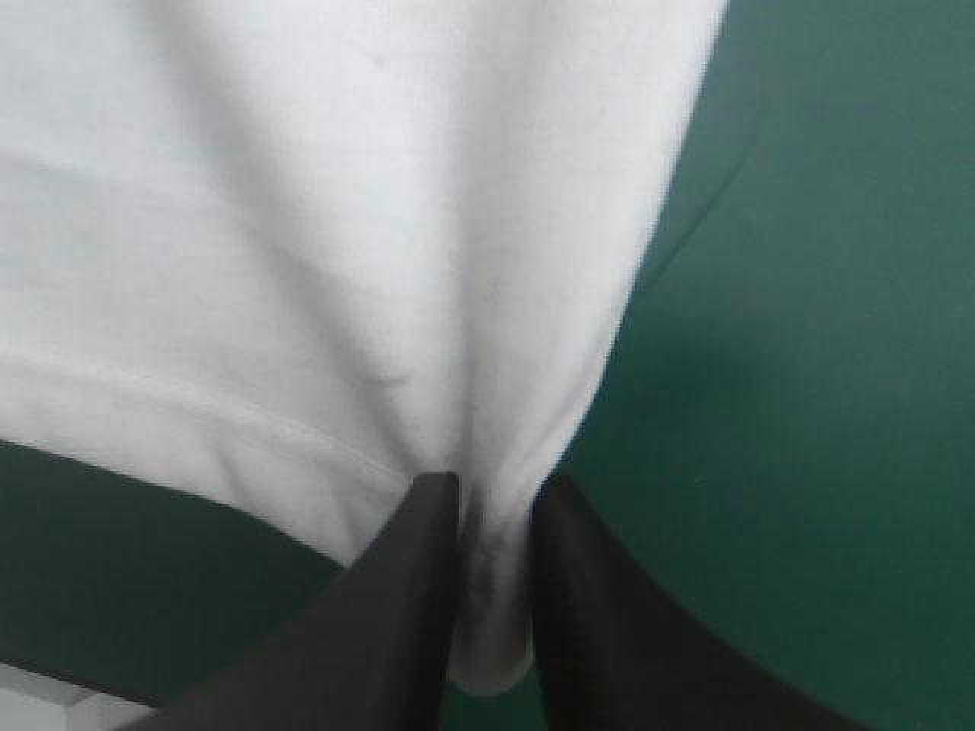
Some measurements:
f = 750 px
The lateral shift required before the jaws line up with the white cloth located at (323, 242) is 0.030 metres left.
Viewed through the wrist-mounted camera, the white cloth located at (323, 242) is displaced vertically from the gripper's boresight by 0.040 metres up.
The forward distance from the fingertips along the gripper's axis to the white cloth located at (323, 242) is 0.028 metres.
